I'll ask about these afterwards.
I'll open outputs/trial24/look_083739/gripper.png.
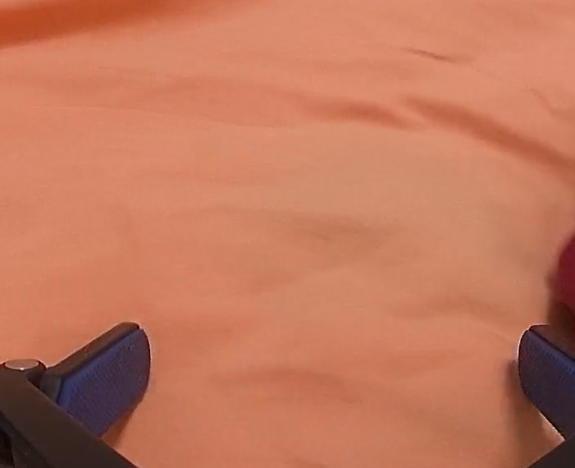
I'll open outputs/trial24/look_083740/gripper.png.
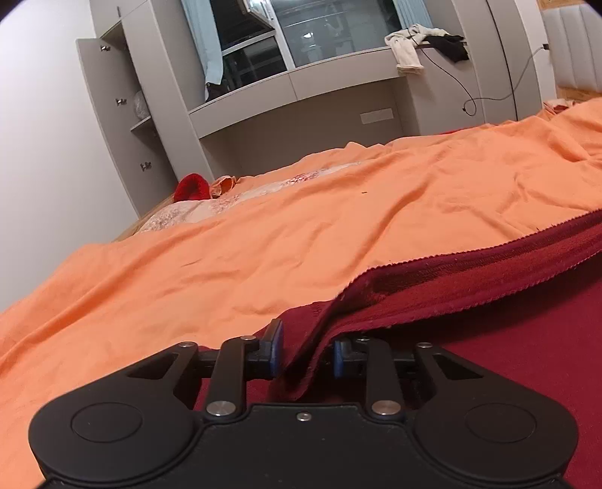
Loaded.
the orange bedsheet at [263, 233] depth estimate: 39.7 cm.
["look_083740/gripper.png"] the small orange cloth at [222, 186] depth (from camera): 118.9 cm.
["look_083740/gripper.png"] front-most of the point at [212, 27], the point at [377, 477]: The point at [377, 477].
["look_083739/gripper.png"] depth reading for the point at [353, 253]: 19.2 cm.
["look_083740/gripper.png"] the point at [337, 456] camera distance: 4.6 cm.
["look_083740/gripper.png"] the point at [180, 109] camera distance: 152.4 cm.
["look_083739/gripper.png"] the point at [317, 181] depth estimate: 21.6 cm.
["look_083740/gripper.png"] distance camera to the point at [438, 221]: 29.1 cm.
